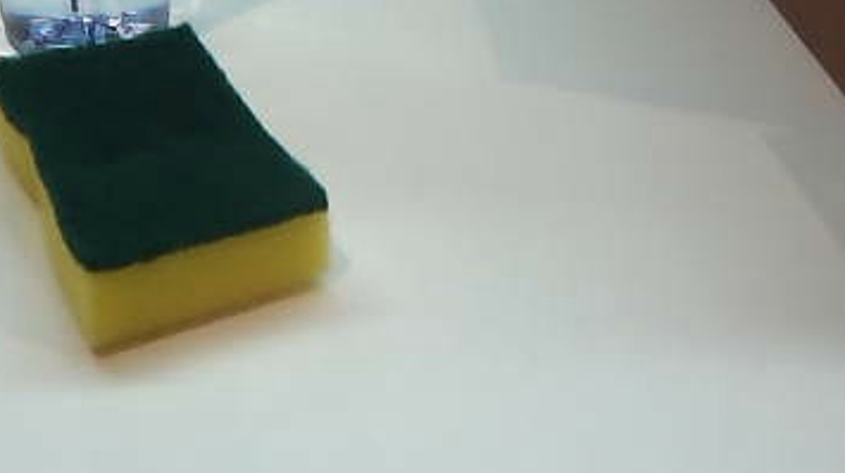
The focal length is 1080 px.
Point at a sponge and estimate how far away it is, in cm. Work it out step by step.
Location: (184, 217)
Edge pixels: (40, 211), (265, 132)
Size in the image = sqrt((265 - 40)**2 + (211 - 132)**2) = 238 px
Actual size ~ 6.8 cm
Distance from the camera = focal length * actual size / size in the image = 1080 * 6.8 / 238 = 30.9 cm
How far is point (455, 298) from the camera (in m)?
0.303
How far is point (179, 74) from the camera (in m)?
0.337
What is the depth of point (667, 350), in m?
0.291
